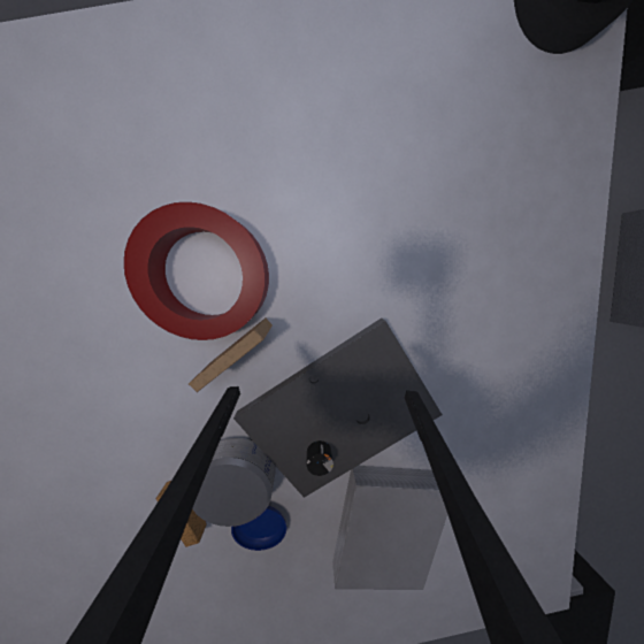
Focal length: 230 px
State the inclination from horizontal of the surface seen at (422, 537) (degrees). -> 0 degrees
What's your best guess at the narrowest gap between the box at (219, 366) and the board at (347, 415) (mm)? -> 50 mm
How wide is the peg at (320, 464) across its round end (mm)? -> 27 mm
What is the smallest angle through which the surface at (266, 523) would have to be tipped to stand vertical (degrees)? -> 90 degrees
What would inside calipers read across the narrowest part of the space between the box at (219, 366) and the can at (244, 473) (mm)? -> 81 mm
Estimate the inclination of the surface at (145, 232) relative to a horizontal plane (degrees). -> 0 degrees
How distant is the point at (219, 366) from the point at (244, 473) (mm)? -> 120 mm
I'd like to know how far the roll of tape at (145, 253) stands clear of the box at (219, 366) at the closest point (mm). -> 7 mm
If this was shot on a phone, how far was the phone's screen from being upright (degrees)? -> 77 degrees
